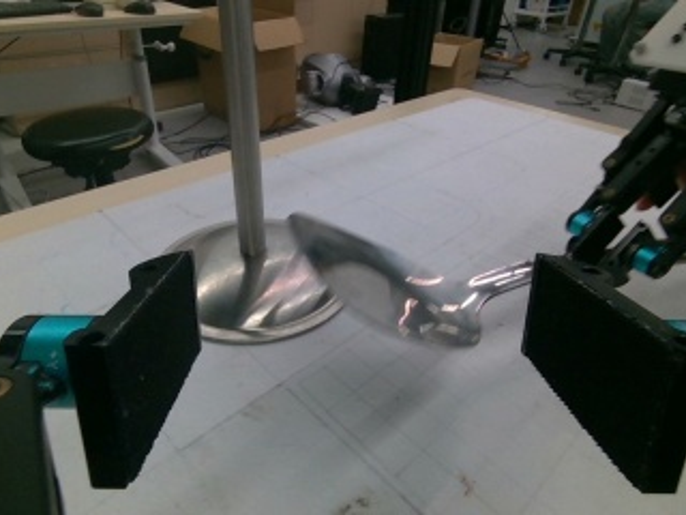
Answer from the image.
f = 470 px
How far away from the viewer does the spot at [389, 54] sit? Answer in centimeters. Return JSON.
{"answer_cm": 311.8}
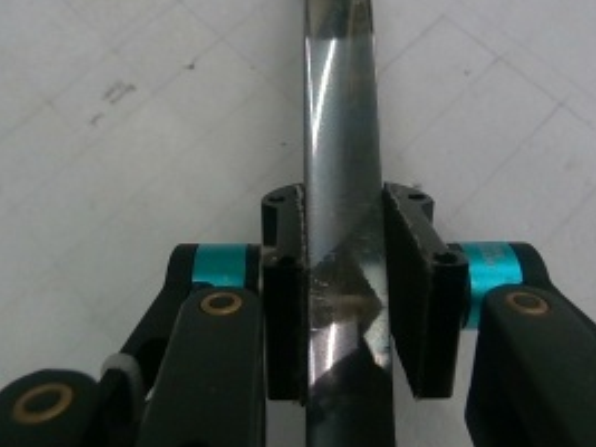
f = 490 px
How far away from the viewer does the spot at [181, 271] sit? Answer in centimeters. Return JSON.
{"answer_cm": 8.0}
